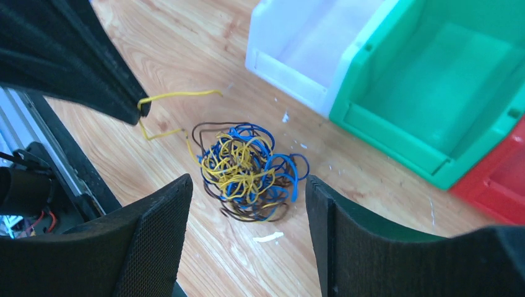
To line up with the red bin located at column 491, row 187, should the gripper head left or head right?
Right.
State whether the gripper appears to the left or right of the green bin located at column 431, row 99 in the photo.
Left.
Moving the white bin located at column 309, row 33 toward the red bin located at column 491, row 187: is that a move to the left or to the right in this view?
Right.
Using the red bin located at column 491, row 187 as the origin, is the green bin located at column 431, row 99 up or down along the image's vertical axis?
Up.
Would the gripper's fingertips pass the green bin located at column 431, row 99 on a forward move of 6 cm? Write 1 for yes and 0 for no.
0
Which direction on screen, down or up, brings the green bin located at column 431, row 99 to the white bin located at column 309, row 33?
Up.
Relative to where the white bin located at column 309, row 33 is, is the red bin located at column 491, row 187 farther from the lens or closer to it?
Closer.
